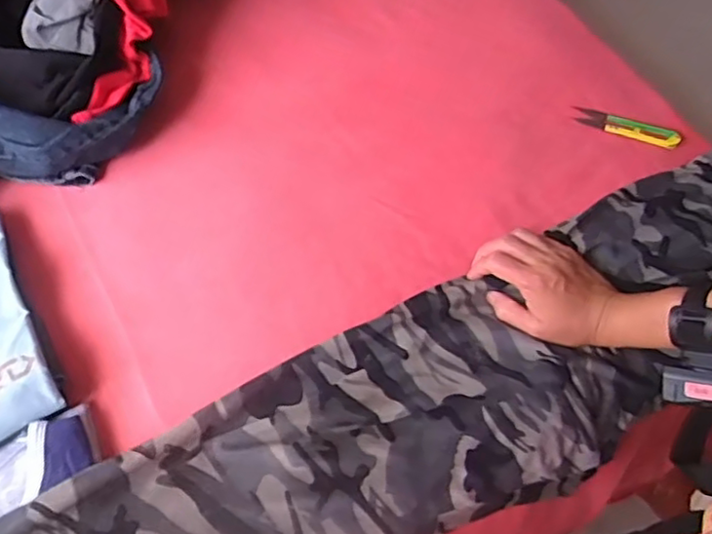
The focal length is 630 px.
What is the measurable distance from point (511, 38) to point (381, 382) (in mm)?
461

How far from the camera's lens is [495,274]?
59.1cm

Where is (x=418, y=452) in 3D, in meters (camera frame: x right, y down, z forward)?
(0.053, 0.157, 0.531)

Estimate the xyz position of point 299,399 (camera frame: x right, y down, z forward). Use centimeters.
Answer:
(-4.9, 11.5, 55.0)

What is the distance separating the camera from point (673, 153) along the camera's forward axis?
0.682m

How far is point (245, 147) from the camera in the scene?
704 mm

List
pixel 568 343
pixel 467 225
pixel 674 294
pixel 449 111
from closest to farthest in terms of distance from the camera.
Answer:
1. pixel 674 294
2. pixel 568 343
3. pixel 467 225
4. pixel 449 111

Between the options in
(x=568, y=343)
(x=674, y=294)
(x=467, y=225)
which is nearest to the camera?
(x=674, y=294)

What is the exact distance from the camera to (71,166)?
662 mm

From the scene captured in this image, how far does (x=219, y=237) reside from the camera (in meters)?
0.651

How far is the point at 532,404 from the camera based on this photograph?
555mm

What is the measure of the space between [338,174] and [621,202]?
294 mm

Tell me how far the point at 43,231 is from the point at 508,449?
506 millimetres

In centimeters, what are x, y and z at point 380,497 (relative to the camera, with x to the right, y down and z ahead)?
(2.1, 19.1, 52.1)

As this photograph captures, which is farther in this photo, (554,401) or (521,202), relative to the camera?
(521,202)

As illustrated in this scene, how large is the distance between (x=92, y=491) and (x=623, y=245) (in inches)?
20.53

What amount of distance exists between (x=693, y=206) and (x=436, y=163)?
0.261m

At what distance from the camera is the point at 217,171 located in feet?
2.262

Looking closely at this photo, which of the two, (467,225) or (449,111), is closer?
(467,225)

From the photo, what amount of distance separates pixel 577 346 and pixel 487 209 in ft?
0.565

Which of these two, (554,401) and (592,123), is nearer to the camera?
(554,401)

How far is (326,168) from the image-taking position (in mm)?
686

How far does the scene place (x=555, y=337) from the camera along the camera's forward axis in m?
0.575
